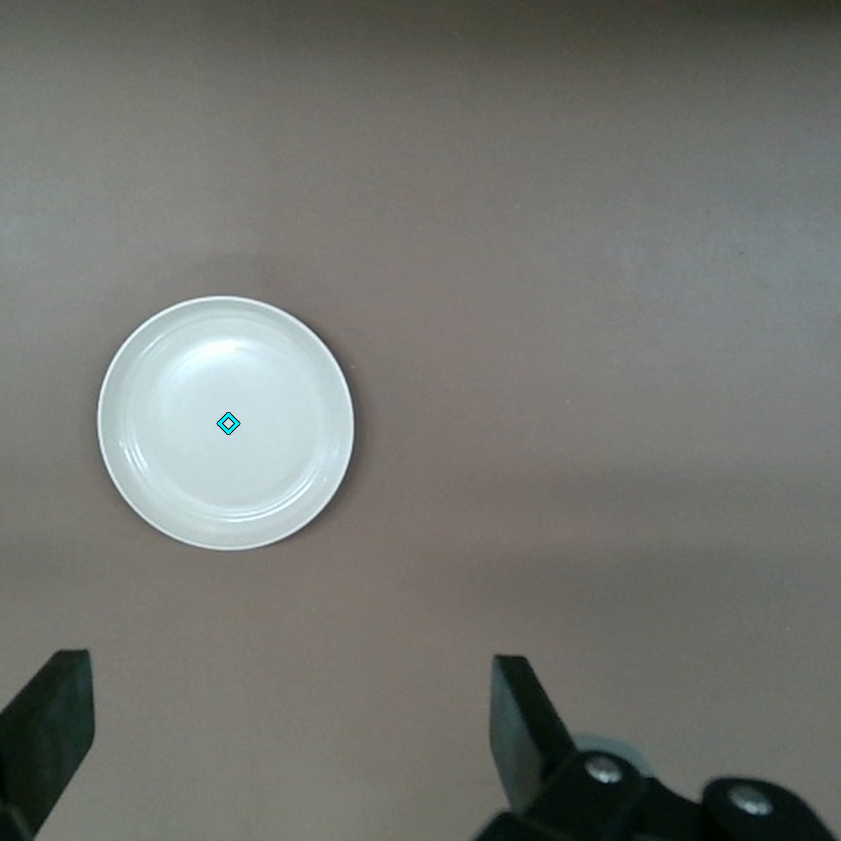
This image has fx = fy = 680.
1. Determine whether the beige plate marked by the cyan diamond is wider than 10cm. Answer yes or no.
yes
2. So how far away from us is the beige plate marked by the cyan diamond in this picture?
54.5cm
